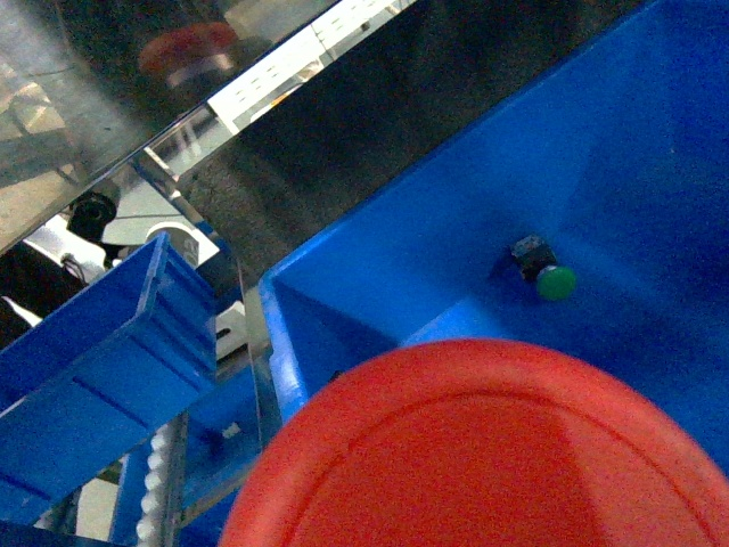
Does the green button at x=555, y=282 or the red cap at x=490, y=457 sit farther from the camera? the green button
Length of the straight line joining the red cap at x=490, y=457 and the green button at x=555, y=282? 383 mm
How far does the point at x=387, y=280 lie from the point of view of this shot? 462 mm
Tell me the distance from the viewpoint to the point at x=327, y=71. 384 mm
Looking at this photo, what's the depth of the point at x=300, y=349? 344 mm
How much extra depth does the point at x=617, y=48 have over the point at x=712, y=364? 72 mm
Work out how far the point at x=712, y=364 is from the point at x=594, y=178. 223 mm
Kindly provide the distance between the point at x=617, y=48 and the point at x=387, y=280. 304 mm
